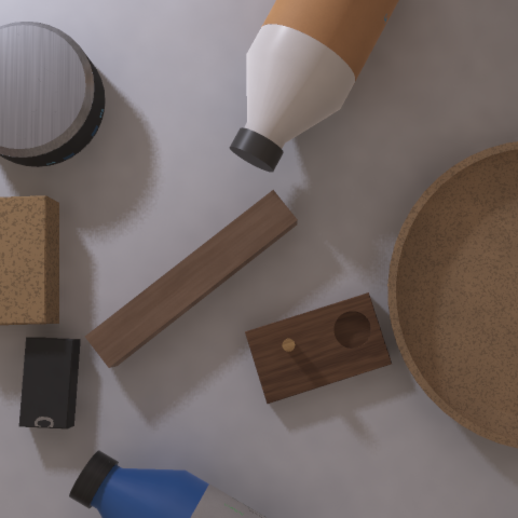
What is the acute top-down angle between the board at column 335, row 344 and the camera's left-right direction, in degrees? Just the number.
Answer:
17
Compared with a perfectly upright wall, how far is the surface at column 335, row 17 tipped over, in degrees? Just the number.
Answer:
75
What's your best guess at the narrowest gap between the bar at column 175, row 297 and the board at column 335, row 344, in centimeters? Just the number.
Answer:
3.3
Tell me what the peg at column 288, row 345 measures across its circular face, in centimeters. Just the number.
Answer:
0.7
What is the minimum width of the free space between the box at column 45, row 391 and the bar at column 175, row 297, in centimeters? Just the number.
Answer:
0.8
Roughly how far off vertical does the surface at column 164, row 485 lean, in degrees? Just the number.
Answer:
32
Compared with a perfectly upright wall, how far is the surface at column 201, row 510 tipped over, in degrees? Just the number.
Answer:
45
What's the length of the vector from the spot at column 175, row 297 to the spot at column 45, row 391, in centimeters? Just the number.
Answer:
9.7
